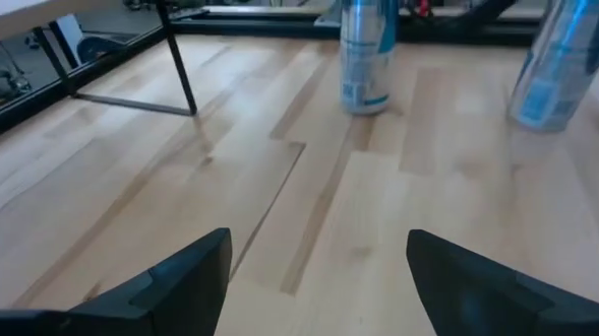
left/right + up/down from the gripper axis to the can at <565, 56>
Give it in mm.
Shift it 209 millimetres to the right and 64 millimetres up.
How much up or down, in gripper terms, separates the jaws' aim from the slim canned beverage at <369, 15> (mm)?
Just 98 millimetres up.
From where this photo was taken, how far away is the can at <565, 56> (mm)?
260 millimetres from the camera.
